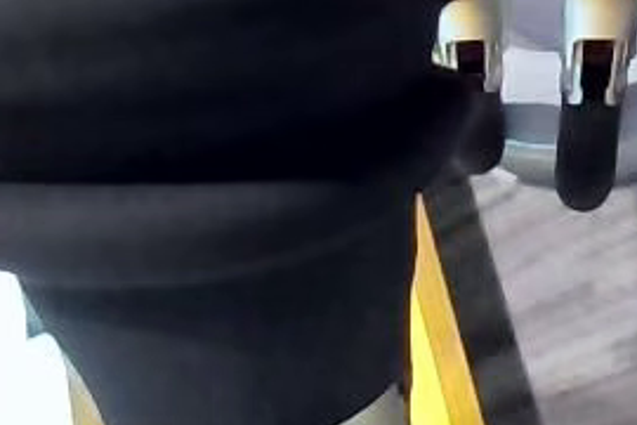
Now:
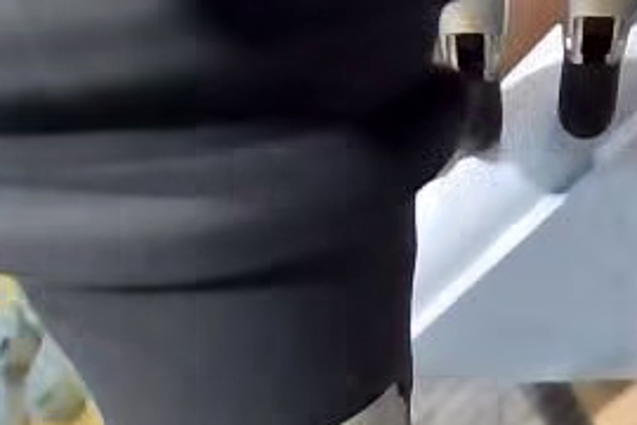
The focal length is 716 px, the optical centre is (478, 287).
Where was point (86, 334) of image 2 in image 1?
on the gripper
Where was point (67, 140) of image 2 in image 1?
on the gripper
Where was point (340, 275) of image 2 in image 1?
on the gripper
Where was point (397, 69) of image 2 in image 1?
on the gripper
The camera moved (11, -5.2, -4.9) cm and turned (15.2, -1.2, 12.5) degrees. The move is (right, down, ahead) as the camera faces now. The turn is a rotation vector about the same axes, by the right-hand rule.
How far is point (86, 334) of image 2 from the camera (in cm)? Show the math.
Same point in image 1: it moves with the camera, so can't triangulate
Depth ≈ 5.7 cm
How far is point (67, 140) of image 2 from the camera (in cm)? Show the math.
Same point in image 1: it moves with the camera, so can't triangulate
Depth ≈ 5.0 cm
